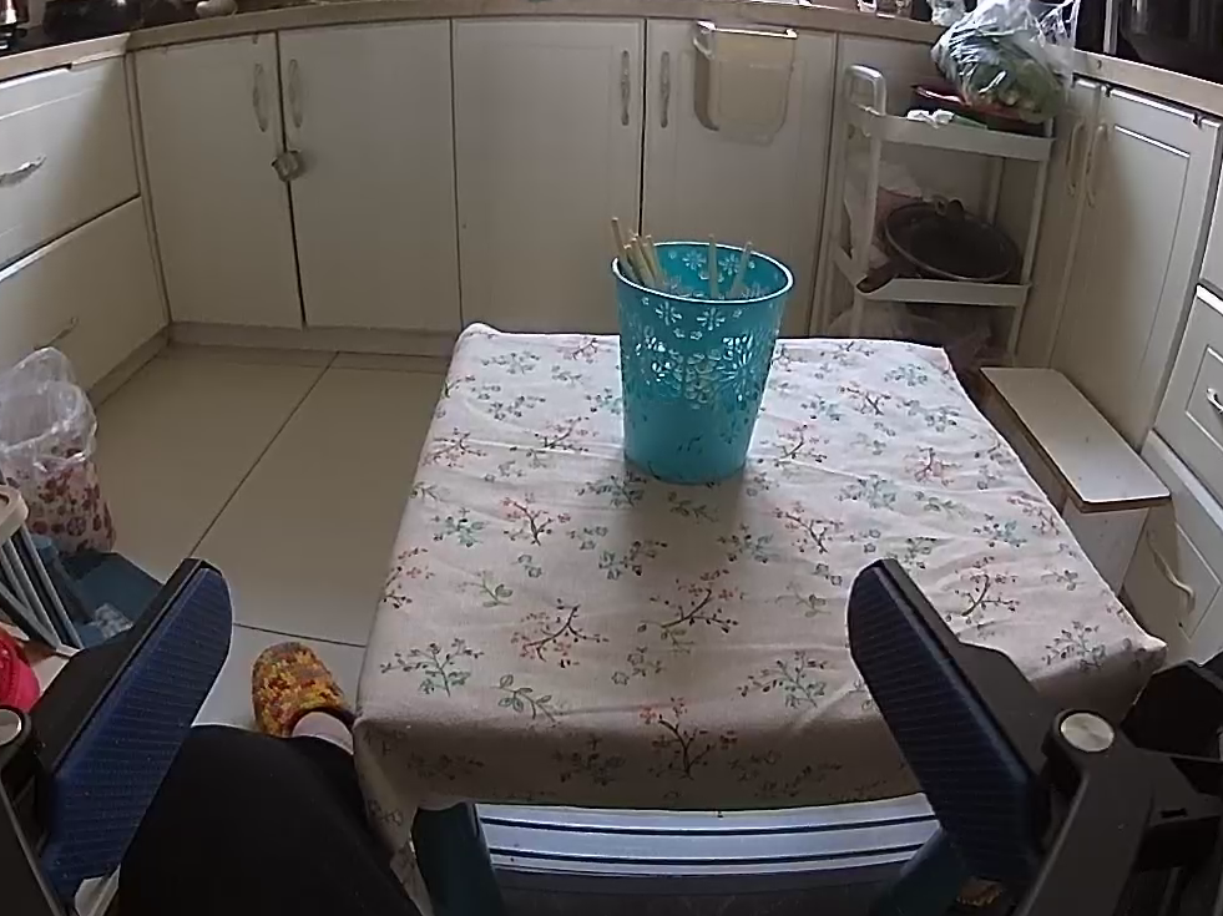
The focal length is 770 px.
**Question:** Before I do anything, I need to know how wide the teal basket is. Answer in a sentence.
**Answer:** The teal basket measures 11.4 centimeters across.

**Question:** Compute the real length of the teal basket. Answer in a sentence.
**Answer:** The estimated length of the teal basket is 19.8 centimeters.

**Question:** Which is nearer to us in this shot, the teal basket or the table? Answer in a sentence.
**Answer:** In the comparison between the teal basket and the table, the closer to the camera is the table.

